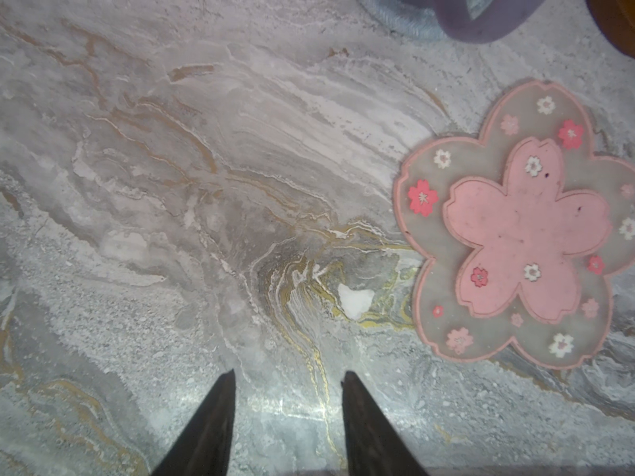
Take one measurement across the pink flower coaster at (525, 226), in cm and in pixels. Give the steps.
True size ≈ 14.9 cm
Opposite edges: (456, 137), (594, 354)
Size in the image = sqrt((594 - 456)^2 + (354 - 137)^2) = 257 px
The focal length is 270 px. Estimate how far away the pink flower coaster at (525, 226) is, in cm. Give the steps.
Distance = focal length * true size / size in the image = 270 * 14.9 / 257 = 15.7 cm
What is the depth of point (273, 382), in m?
0.153
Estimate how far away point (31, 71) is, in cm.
13.7
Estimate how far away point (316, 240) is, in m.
0.150
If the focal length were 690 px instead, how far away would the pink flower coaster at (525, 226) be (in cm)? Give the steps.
Distance = focal length * true size / size in the image = 690 * 14.9 / 257 = 40.0 cm
